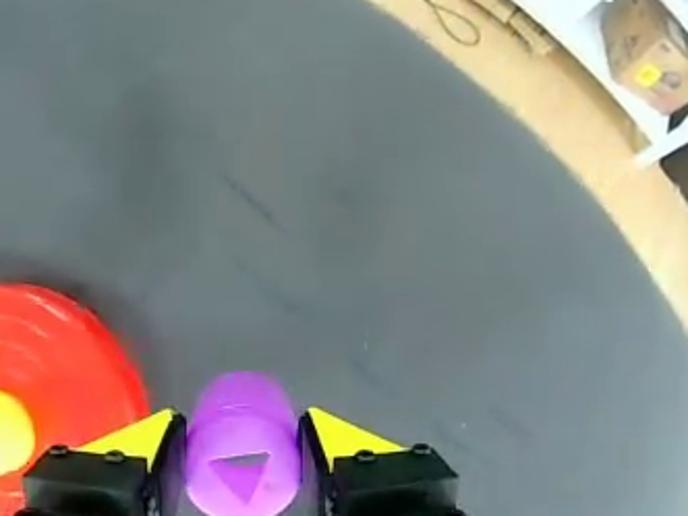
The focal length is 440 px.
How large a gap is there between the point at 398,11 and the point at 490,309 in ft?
4.072

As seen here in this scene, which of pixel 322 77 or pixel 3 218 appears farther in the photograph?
pixel 322 77

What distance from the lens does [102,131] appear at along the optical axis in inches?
9.24

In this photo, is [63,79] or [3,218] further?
[63,79]

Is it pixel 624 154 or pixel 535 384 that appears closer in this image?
pixel 535 384

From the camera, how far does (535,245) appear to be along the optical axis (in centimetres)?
28.6

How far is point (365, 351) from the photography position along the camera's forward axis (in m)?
0.247

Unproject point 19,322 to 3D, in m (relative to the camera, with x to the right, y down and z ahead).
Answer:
(-0.169, 0.035, 0.184)

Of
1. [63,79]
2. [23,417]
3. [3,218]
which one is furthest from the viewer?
[63,79]

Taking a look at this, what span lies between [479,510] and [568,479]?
3.14 inches

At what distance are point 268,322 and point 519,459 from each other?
192 mm

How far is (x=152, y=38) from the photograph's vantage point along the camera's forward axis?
25.3cm

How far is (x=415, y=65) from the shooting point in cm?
29.1

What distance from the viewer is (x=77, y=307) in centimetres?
20.9

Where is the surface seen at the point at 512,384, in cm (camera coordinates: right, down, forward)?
(11.3, 8.1, 26.5)

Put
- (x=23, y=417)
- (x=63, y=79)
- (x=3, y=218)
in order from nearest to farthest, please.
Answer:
(x=23, y=417) → (x=3, y=218) → (x=63, y=79)

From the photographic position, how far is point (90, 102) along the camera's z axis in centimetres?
23.6

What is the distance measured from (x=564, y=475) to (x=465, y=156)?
0.239 m

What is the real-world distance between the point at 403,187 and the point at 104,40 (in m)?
0.228

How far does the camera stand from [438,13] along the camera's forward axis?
124.5 cm

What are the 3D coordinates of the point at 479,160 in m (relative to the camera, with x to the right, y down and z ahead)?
(0.095, -0.066, 0.287)

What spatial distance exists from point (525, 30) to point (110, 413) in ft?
5.116

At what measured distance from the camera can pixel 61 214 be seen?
220 mm
